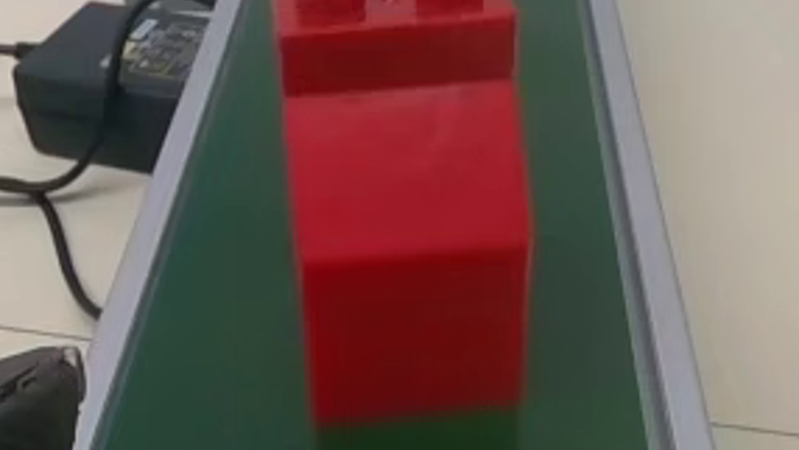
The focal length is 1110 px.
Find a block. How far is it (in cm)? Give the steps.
Position in the image: (437, 23)
Edges: (278, 28), (515, 8)
Size in the image = sqrt((515 - 278)^2 + (28 - 8)^2) = 238 px
Physical size: about 3.3 cm
Distance from the camera = focal length * physical size / size in the image = 1110 * 3.3 / 238 = 15.4 cm
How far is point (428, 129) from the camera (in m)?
0.15
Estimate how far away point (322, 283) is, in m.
0.15
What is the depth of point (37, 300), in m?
0.31
